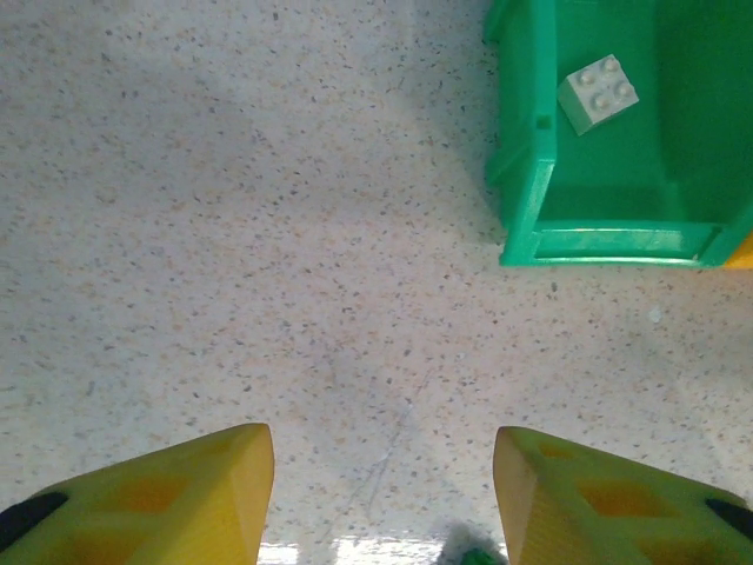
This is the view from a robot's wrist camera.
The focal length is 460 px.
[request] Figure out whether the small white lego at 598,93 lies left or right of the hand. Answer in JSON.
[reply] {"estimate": "right"}
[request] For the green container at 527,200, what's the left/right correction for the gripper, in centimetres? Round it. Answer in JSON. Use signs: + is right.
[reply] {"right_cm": 7}
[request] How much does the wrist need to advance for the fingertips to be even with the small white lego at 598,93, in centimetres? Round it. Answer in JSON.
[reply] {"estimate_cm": 21}
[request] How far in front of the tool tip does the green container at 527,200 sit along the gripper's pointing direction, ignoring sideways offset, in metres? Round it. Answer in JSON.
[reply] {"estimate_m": 0.14}
